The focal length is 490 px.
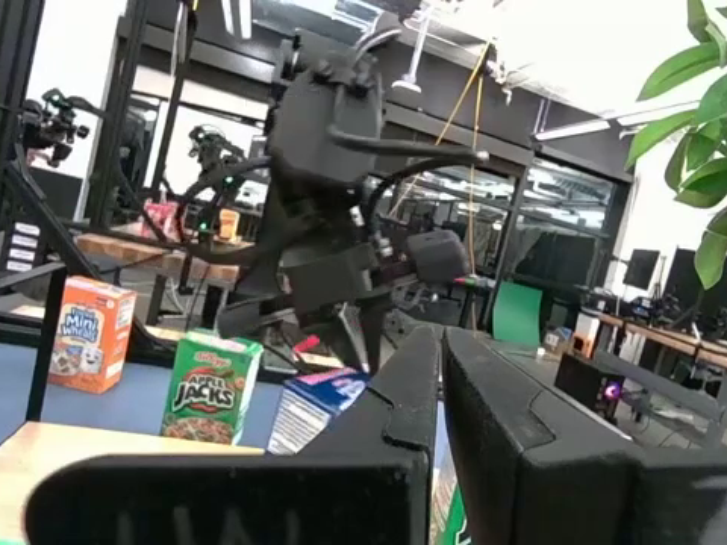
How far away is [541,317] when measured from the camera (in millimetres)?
5516

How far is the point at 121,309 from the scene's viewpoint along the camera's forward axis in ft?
1.978

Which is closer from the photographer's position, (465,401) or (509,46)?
(465,401)

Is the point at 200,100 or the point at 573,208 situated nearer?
the point at 200,100

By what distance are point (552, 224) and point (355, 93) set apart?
17.342ft

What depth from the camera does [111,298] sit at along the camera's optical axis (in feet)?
1.932

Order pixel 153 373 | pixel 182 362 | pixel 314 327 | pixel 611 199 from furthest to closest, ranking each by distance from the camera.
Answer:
pixel 611 199 → pixel 153 373 → pixel 182 362 → pixel 314 327

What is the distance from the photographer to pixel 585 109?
4995 millimetres

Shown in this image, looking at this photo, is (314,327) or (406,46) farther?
(406,46)

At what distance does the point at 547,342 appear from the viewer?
217.41 inches

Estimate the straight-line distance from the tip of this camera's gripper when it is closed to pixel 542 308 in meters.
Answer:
5.762

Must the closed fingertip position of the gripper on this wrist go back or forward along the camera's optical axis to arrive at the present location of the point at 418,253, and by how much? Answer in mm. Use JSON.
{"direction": "forward", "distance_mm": 235}

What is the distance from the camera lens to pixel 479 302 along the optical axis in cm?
522.1

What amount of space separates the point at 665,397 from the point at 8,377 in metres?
3.698

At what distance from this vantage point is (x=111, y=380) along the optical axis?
2.013ft

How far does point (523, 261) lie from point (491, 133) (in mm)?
1380

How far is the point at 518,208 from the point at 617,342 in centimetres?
178.0

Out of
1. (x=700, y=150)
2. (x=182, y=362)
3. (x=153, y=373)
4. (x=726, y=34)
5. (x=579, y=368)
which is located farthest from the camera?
(x=579, y=368)

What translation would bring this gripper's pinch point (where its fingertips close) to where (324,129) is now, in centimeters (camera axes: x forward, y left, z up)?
(17.4, 4.0, 9.9)

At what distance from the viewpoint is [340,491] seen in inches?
1.39

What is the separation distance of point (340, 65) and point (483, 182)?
5025mm

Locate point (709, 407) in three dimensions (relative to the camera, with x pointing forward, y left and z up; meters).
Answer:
(2.886, -2.143, -0.841)

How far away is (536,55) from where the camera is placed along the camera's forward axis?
4.529 metres

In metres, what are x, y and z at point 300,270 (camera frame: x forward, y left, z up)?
(0.318, 0.039, 0.001)

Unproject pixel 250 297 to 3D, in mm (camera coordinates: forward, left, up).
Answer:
(358, 79, -18)

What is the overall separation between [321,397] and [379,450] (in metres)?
0.230

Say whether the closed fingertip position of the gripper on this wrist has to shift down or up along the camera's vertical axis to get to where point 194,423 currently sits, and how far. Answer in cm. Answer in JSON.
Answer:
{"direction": "down", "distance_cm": 12.9}
